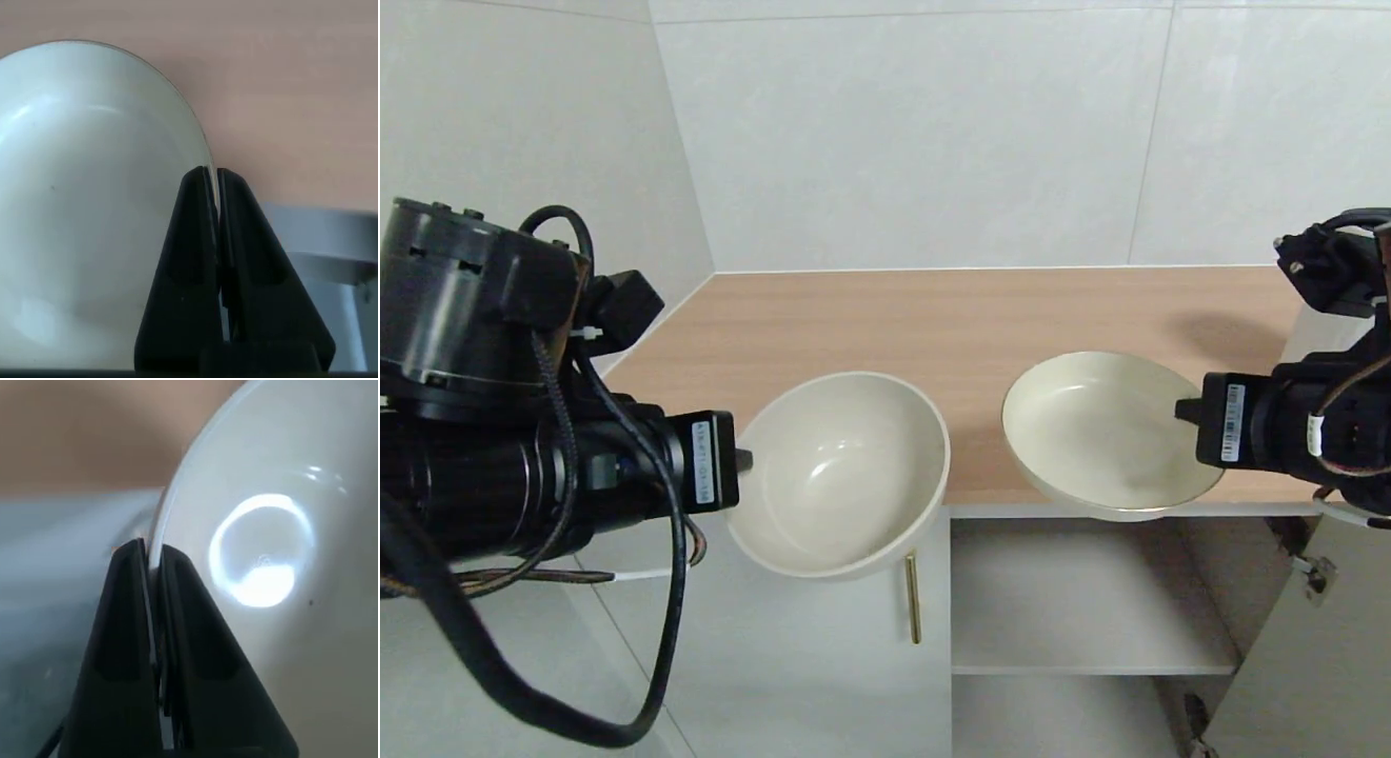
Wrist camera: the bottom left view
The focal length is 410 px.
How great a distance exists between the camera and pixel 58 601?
0.861 meters

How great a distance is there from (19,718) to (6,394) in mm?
735

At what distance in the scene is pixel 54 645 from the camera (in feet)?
2.762

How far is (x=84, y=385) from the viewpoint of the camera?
24.4 cm

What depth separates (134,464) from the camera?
255 mm

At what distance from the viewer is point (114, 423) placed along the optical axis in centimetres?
24.9

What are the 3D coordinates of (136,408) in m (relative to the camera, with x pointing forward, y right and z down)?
(0.256, -0.033, -0.101)

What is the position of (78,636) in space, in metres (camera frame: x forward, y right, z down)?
(0.871, -0.243, 0.147)

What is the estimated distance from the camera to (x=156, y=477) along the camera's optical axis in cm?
26.4

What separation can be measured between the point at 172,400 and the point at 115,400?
0.038 m

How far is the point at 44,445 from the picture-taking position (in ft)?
0.763

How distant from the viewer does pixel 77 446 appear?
0.792 ft

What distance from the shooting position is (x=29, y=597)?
0.826 metres

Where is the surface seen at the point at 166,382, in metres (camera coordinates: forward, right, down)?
(0.268, -0.016, -0.122)
